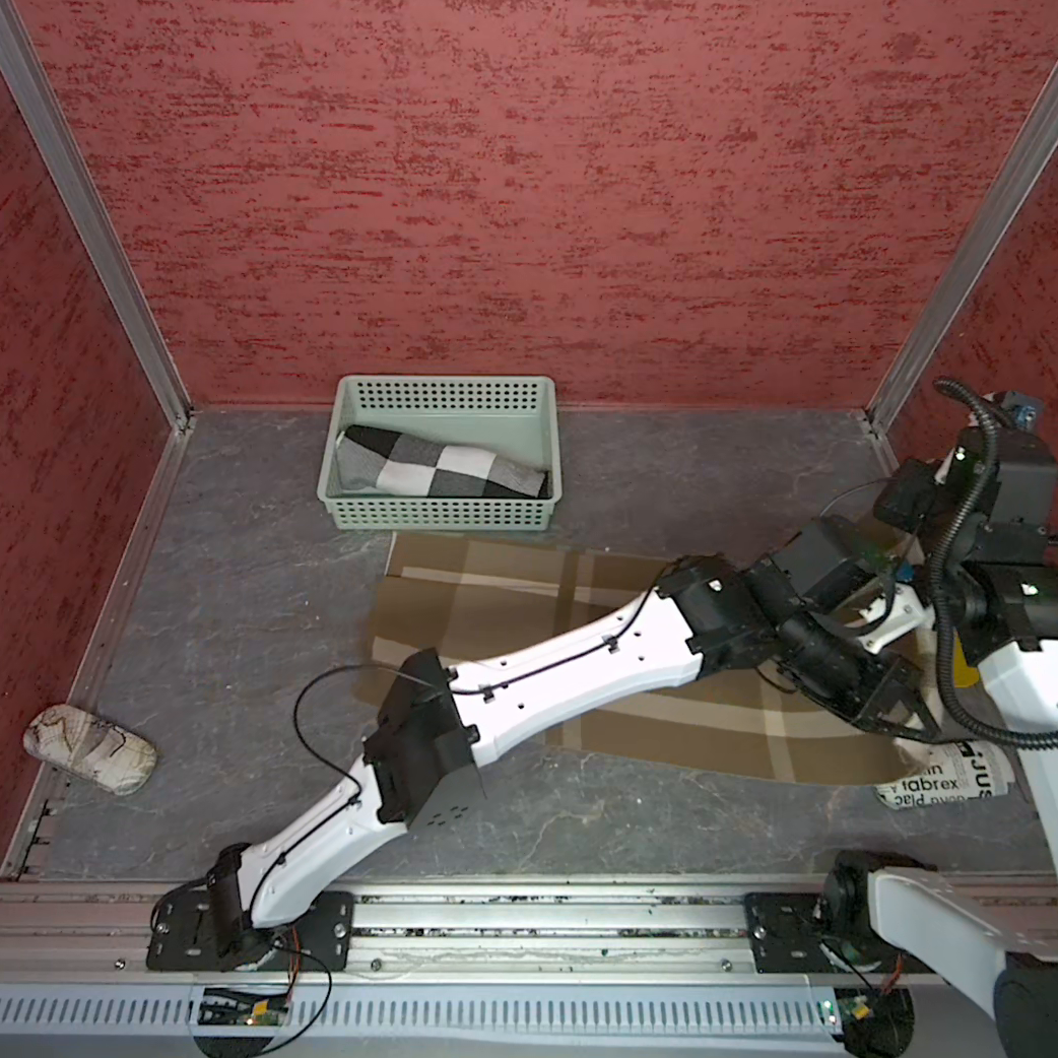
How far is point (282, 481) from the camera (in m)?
1.140
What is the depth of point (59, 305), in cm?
94.5
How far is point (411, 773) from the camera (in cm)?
53.0
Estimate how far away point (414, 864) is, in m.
0.800
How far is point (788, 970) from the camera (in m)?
0.732
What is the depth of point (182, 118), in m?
0.892
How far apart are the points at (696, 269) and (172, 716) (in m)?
0.912
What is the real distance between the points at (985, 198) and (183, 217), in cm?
106.1
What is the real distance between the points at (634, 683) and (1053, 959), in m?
0.312
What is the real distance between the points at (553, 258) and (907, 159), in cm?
46.2
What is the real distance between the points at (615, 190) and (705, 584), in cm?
60.1
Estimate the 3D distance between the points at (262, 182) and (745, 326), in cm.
72.5
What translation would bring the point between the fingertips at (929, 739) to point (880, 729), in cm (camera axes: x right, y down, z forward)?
-5.2, -1.6, -2.1
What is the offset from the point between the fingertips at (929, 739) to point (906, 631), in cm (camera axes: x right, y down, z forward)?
-3.6, -9.9, -2.8
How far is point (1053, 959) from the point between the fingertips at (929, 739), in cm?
17.7
